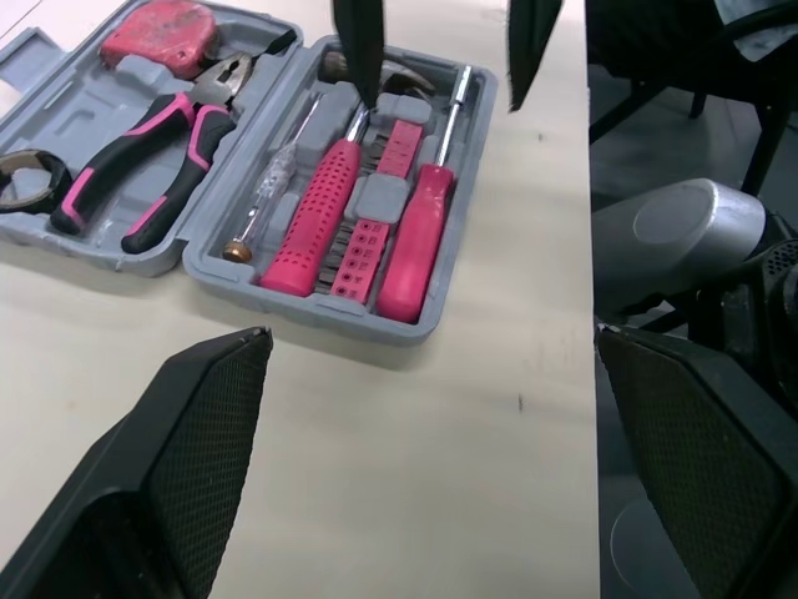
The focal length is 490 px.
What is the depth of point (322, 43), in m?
0.310
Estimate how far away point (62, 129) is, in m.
0.267
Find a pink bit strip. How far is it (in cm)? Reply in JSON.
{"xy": [360, 256], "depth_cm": 23.1}
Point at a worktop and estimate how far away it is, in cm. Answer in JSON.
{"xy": [412, 499], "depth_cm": 19.3}
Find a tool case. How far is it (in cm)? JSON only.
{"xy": [319, 322], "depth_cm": 21.9}
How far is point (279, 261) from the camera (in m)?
0.223
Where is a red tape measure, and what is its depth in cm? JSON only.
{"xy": [157, 28], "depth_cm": 30.1}
